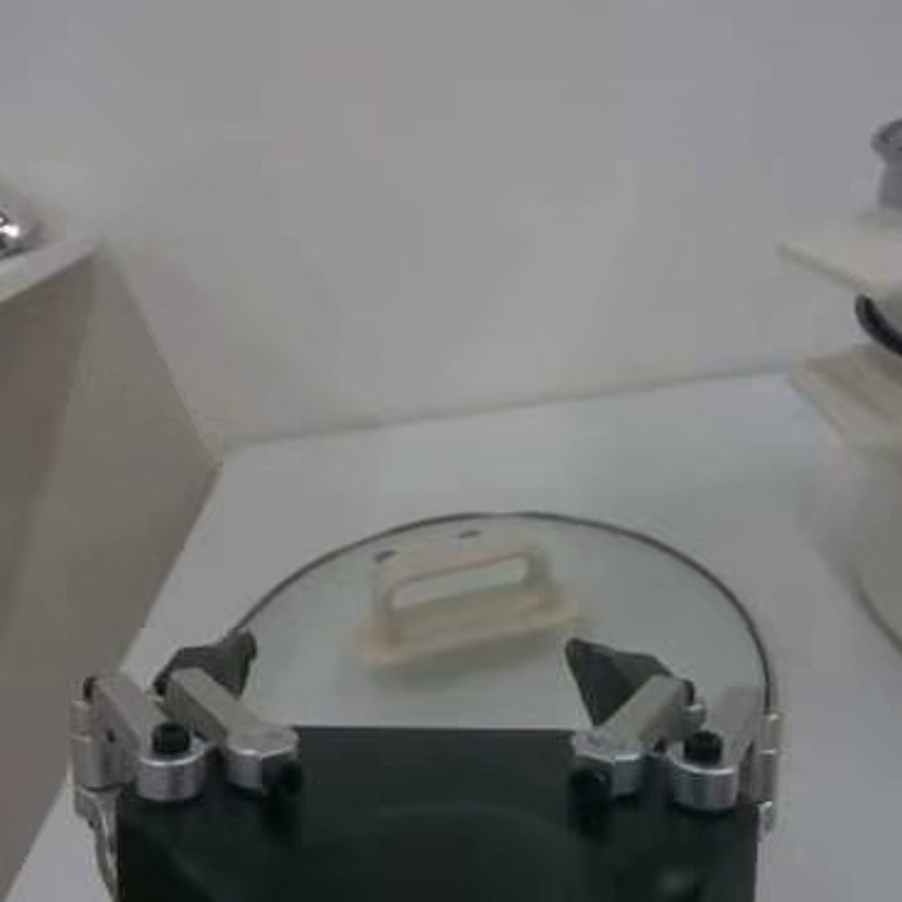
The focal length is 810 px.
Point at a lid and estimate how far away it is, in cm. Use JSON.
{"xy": [415, 631], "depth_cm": 39.6}
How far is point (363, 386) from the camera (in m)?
0.691
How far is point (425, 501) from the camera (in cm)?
57.2
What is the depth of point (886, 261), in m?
0.277
